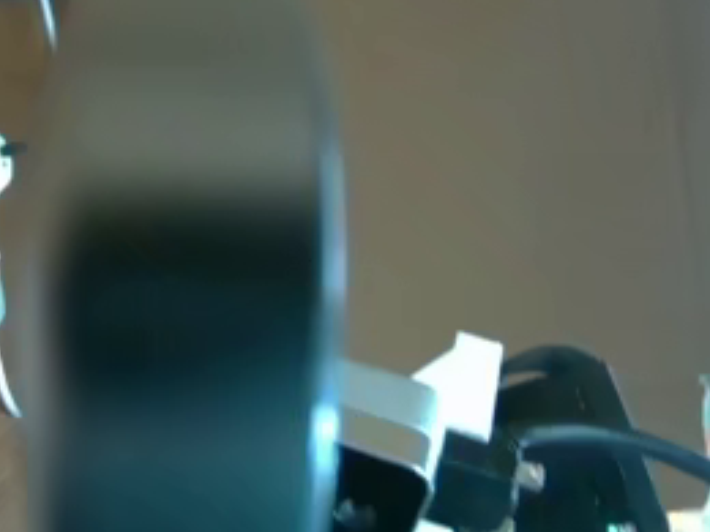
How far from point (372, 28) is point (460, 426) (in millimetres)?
855

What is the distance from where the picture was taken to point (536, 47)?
100.6 centimetres

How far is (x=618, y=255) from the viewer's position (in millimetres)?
1045

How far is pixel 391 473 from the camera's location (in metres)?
0.182

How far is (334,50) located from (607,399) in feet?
2.542

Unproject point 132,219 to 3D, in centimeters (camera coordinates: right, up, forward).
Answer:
(-1.2, 0.3, 4.8)

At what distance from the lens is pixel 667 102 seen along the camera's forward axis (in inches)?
40.18

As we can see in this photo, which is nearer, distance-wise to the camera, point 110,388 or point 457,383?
point 110,388

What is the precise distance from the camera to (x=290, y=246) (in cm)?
5.0

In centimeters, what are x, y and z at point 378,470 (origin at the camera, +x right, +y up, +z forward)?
(0.4, -4.1, 18.3)

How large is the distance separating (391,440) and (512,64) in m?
0.879

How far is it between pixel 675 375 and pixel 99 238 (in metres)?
1.092

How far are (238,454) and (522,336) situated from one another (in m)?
1.018

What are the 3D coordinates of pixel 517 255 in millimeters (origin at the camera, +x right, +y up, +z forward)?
(176, 13, 1038)

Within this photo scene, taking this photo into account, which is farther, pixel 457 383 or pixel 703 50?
pixel 703 50

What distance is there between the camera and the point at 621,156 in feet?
3.375

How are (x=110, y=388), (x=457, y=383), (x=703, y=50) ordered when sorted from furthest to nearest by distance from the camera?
1. (x=703, y=50)
2. (x=457, y=383)
3. (x=110, y=388)

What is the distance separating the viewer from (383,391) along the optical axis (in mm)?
186

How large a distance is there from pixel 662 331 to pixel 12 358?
0.716 metres

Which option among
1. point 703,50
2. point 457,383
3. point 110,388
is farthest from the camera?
point 703,50

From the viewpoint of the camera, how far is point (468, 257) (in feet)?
3.393

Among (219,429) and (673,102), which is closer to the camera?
(219,429)

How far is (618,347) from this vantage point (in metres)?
1.057
